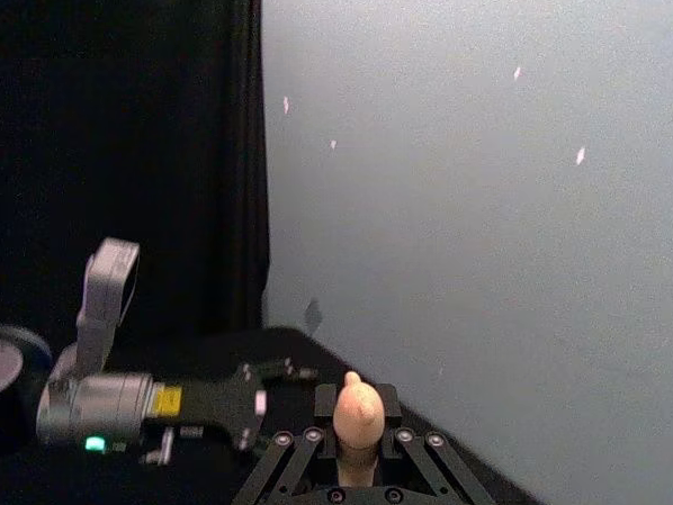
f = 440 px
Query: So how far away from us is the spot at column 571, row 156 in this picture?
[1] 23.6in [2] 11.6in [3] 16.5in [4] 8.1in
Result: 3
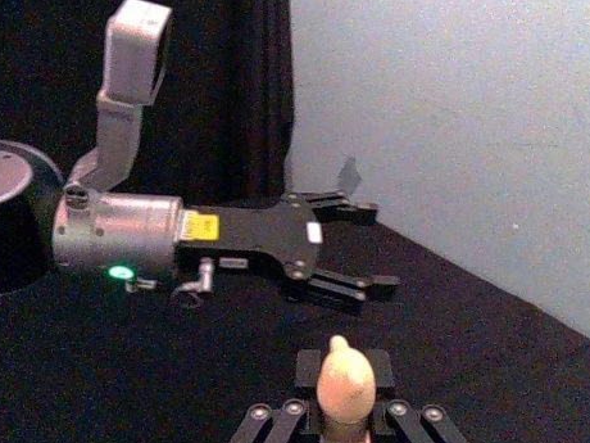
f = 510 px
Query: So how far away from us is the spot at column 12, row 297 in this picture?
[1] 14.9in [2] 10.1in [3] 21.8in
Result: 3
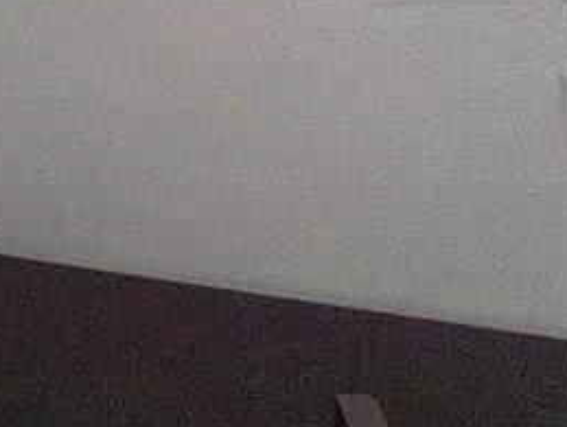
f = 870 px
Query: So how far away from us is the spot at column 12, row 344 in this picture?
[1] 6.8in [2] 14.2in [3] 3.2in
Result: 2
